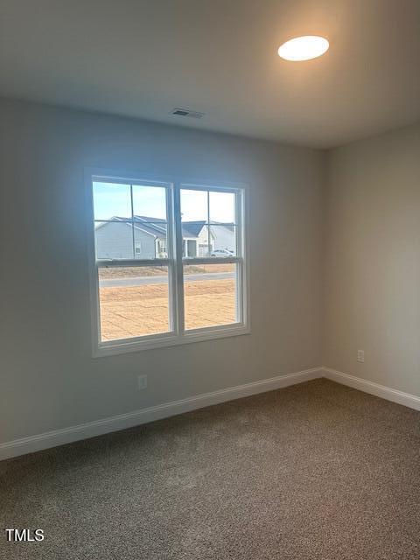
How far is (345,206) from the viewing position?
405 cm

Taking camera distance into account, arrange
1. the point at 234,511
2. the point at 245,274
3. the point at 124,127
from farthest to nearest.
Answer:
the point at 245,274 → the point at 124,127 → the point at 234,511

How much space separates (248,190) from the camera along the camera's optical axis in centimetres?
373

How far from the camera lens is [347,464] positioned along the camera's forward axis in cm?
258

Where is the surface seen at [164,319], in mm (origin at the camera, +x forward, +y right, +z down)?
(3393, -409, 361)

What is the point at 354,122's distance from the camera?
3264mm

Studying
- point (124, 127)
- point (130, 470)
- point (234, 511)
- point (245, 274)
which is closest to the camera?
point (234, 511)

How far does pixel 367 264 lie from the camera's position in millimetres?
3840

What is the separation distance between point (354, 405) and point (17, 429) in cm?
290

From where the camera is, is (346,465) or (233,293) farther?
(233,293)

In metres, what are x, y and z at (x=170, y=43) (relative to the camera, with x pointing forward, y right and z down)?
(1.93, -0.21, -1.22)

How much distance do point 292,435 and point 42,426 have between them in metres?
1.94

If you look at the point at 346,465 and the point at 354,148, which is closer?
the point at 346,465

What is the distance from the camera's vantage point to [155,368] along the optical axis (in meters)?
3.30

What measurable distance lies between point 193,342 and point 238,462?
1158 mm

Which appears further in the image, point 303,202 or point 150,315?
point 303,202

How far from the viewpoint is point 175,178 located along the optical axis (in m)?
3.31

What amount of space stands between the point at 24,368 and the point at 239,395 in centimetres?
201

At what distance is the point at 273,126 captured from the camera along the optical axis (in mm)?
3322

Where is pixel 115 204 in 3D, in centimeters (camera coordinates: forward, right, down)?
(310, -79, -63)

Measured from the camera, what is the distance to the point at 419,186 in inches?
132

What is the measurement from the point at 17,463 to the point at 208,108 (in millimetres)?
2934

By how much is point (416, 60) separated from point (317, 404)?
2.85m
